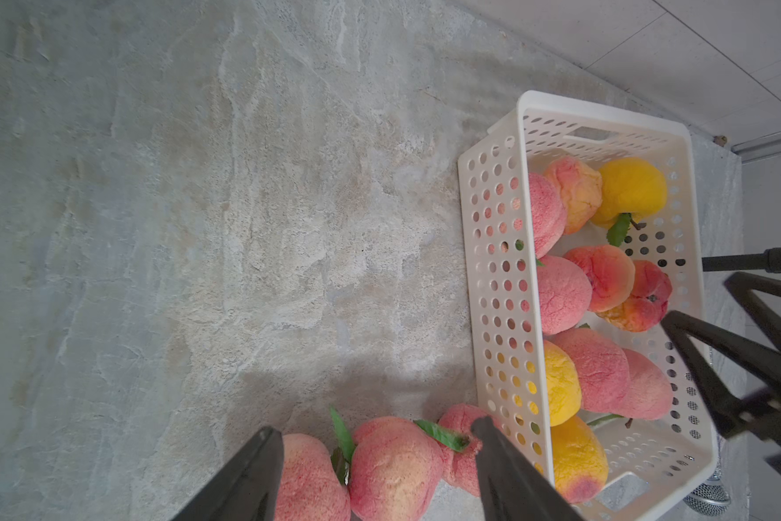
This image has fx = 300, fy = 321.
gripper approach distance the orange peach at pixel 603,262: 188 mm
fingertip distance (the white perforated basket at pixel 664,451): 404 mm
the orange peach at pixel 603,262 left/right from fingers: 208 mm right
wrist-cam end effector alignment to the orange-pink peach at pixel 397,459: 9 mm right and 100 mm down
the orange-pink peach at pixel 397,459 depth value: 188 mm
